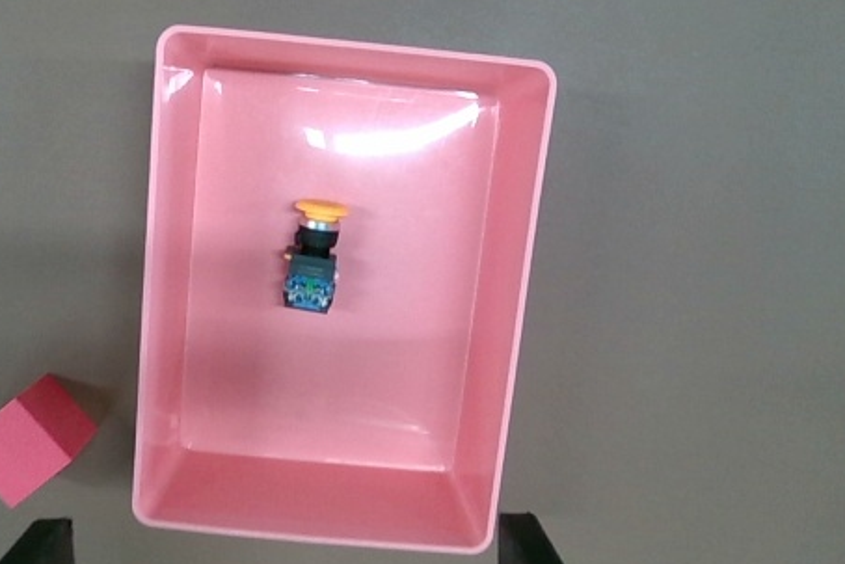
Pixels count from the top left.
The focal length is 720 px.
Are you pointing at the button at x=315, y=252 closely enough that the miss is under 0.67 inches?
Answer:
no
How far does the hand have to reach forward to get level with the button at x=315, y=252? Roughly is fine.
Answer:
In the pointing direction, the distance still to close between the jaws and the button at x=315, y=252 is 14 inches.
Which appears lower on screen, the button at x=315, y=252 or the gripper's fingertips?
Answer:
The gripper's fingertips are lower in the image.
